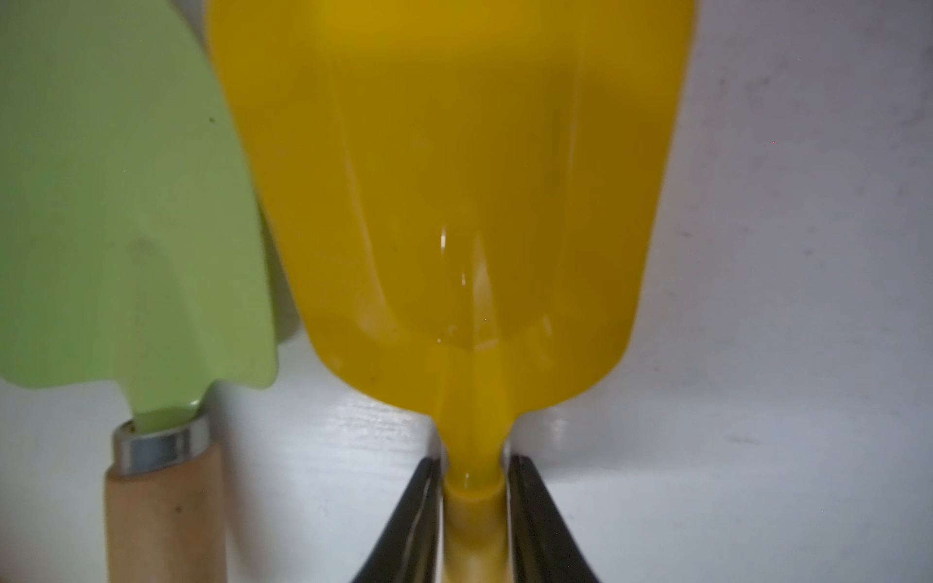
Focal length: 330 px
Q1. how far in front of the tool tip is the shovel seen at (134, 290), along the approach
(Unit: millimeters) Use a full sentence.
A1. For the fingertips to be even with the shovel seen at (134, 290), the arm must advance 7 mm.

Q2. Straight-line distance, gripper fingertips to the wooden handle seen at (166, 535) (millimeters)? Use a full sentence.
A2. The distance from the fingertips to the wooden handle seen at (166, 535) is 75 mm.

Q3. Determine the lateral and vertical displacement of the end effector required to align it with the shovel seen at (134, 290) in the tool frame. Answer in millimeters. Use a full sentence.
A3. In the gripper's own frame, pointing the fingers straight at the shovel seen at (134, 290) calls for a shift of 80 mm left and 53 mm up.

